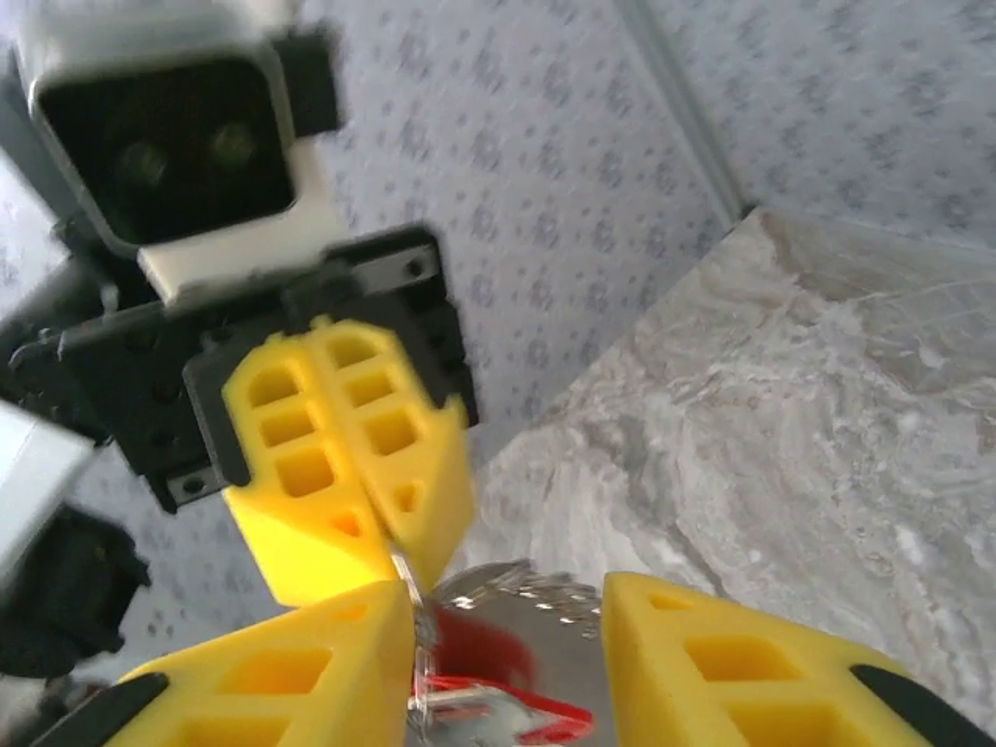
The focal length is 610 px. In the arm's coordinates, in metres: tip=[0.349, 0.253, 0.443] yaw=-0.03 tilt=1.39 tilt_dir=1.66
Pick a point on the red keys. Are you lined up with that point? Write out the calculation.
Red keys: pixel (467, 649)
Spot straight below the gripper: below the image
Gap right in the image ≈ -0.023 m
Gap up in the image ≈ 0.009 m
Image right, in the arm's axes = (cos(yaw), sin(yaw)) = (cos(-0.03), sin(-0.03)) = (1.000, -0.030)
Image up, in the arm's axes = (-sin(yaw), cos(yaw)) = (0.030, 1.000)
Move = gap right * image right + gap up * image up = -0.023 * (1.000, -0.030) + 0.009 * (0.030, 1.000) = (-0.023, 0.010) m
Target = tip + move = (0.349, 0.253) + (-0.023, 0.010) = (0.326, 0.263) m
Distance to move = sqrt((-0.023)^2 + 0.010^2) = 0.025 m
Lined up (within 0.02 m)? 0.025 >= 0.02, so no
